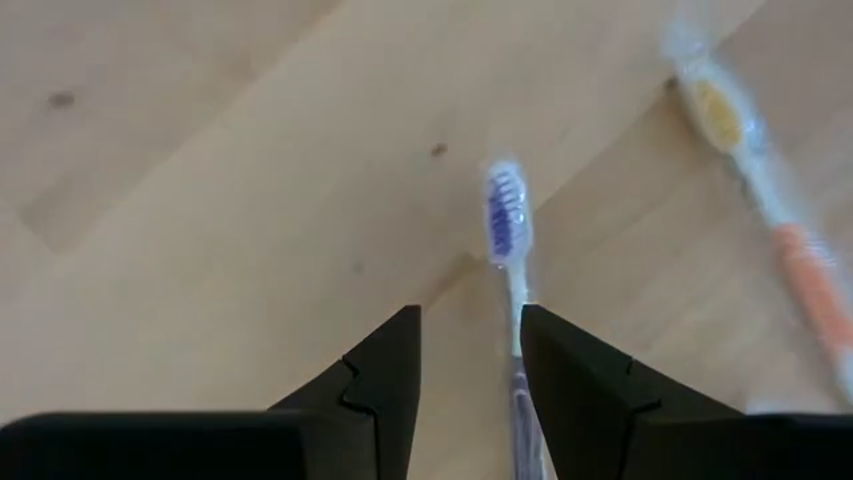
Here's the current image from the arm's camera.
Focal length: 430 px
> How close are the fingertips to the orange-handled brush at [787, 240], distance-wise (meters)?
0.127m
